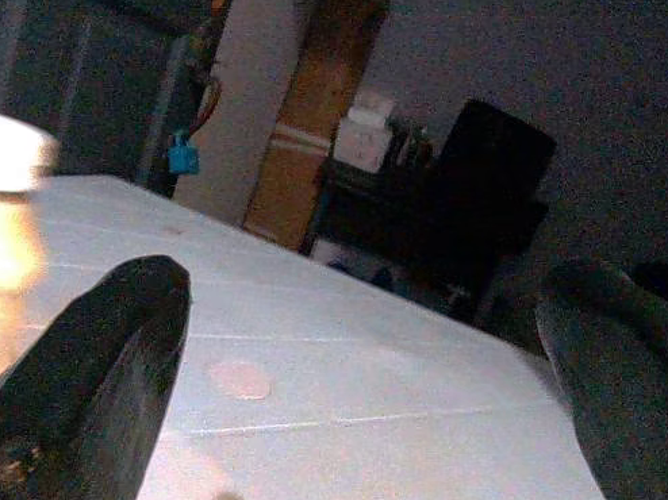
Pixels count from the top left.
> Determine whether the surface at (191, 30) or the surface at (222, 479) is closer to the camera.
the surface at (222, 479)
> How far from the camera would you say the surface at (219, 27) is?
92.4 cm
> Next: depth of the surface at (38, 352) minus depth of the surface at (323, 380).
-31.7 cm
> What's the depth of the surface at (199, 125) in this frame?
94.0 cm
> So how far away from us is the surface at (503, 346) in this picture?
64.2 cm
